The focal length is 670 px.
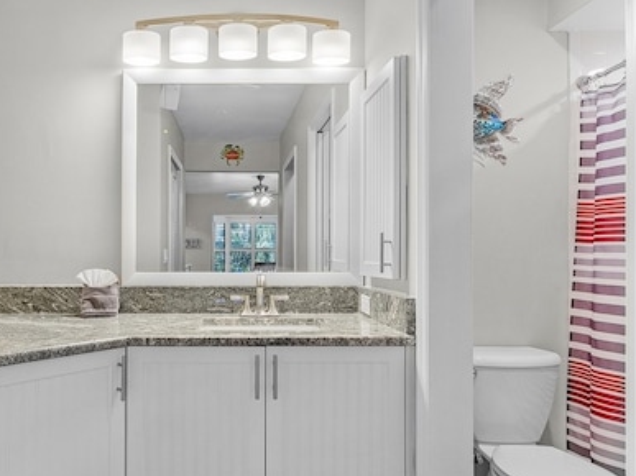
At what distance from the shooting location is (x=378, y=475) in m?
2.08

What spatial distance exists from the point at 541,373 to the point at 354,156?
1.10m

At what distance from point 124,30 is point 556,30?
174 cm

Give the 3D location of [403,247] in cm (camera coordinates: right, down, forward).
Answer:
(27, 3, 220)

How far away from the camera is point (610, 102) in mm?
2653

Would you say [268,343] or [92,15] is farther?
[92,15]

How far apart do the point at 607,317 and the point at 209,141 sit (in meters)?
1.68

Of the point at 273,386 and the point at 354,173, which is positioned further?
the point at 354,173

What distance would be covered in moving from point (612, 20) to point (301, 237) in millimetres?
1428

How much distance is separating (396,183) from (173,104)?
43.7 inches

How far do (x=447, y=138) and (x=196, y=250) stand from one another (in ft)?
4.02

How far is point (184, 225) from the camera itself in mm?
2786

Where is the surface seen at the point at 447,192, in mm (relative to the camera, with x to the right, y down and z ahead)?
(369, -128, 2000)

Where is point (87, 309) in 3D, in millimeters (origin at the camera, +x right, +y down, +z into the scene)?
(-906, 281, 2546)

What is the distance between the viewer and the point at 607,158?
2.63 metres

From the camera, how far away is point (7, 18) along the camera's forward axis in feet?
8.81

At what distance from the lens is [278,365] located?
2.05 metres

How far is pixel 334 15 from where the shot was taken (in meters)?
2.87

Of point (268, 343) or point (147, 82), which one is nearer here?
point (268, 343)

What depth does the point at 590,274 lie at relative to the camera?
8.69 ft

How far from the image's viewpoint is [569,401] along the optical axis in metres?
2.71
